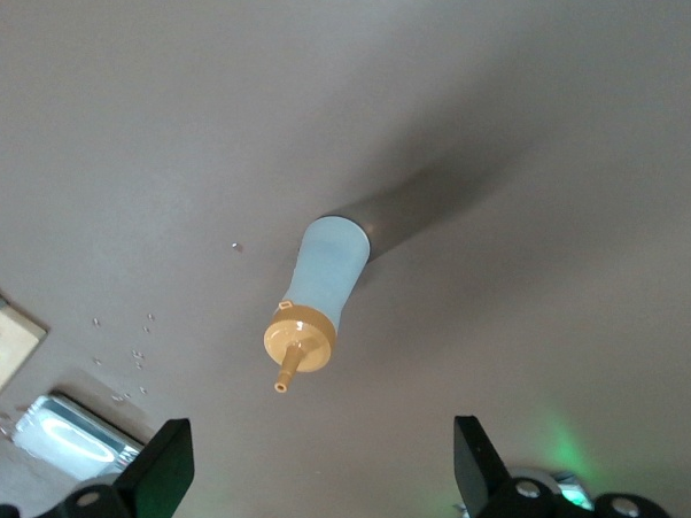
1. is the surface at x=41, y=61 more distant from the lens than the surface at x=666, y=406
no
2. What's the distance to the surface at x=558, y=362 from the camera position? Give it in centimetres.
49.9 cm
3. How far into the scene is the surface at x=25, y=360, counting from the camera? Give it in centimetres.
67.3 cm
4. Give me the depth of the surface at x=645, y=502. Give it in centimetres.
9.4 cm
